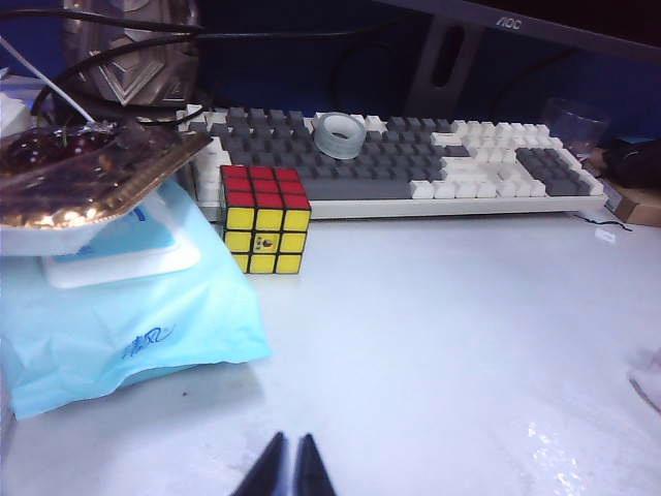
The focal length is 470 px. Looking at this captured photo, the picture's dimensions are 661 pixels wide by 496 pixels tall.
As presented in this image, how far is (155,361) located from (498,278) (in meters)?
0.281

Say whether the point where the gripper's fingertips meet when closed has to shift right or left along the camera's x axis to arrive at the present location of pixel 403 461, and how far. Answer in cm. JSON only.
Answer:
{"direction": "right", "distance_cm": 4.2}

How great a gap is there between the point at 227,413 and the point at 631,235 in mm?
478

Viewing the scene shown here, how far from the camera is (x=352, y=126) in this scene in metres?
0.430

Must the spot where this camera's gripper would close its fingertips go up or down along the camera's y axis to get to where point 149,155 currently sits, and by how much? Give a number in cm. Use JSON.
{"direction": "up", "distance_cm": 9.0}

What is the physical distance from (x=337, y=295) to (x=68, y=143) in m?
0.198

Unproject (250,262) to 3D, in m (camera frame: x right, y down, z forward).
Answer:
(-0.062, 0.009, 0.325)

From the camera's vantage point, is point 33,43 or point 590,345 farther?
point 33,43

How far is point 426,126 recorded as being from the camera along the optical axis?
1.643ft

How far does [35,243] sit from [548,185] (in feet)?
1.503

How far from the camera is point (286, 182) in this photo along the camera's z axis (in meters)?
0.326

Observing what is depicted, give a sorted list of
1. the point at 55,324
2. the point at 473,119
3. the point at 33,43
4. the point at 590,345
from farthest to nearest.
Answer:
the point at 473,119 > the point at 33,43 > the point at 590,345 > the point at 55,324

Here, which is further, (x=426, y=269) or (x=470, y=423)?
(x=426, y=269)

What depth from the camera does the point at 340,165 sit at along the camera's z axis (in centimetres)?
41.9

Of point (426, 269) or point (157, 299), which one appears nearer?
point (157, 299)

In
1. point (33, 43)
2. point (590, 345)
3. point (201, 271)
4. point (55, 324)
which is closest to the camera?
point (55, 324)

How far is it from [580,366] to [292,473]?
8.64 inches

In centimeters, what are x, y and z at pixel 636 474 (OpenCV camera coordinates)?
(16.9, 12.8, 26.6)

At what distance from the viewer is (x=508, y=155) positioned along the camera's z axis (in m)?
0.509

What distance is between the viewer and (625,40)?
0.472m

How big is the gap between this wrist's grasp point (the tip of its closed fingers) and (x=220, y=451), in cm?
15.4

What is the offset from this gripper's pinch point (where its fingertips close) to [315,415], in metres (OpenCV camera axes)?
(-0.004, 0.052, 0.160)

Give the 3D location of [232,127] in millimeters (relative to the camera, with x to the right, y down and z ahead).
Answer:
(-96, -110, 424)

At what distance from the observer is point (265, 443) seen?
0.774ft

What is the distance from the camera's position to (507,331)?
34.5cm

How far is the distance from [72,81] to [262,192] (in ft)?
0.836

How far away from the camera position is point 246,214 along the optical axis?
11.70 inches
